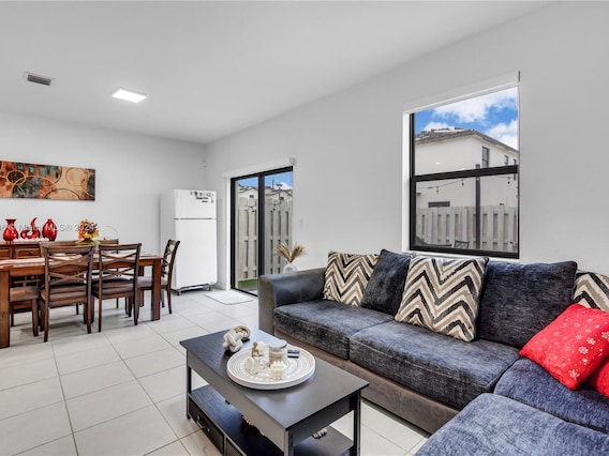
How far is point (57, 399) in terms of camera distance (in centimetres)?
215

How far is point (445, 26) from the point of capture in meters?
2.45

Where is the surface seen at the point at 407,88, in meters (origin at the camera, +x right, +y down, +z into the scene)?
(0.92, -1.25, 2.99)

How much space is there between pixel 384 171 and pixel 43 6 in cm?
283

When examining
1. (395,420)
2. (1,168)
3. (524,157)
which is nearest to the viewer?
(395,420)

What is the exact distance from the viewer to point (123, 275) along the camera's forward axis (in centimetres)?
366

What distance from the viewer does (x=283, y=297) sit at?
2877mm

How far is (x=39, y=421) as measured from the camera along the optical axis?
1.92m

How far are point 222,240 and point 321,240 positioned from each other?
2.41 m

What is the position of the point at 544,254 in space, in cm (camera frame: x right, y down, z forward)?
(161, 18, 226)

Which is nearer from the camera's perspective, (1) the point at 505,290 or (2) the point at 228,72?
(1) the point at 505,290

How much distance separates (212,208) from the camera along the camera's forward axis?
215 inches

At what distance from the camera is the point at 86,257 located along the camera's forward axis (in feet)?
10.9

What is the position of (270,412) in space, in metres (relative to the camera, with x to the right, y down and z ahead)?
(-0.13, 0.70, 1.27)

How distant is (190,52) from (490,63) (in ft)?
7.81

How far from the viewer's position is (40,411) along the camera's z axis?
6.61 feet

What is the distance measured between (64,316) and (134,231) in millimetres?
1695

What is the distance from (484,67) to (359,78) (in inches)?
45.2

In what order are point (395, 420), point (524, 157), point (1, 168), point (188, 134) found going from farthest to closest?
point (188, 134)
point (1, 168)
point (524, 157)
point (395, 420)

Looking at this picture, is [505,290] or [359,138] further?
[359,138]

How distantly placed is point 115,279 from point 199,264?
1.63 m

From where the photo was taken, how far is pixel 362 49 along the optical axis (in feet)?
9.07
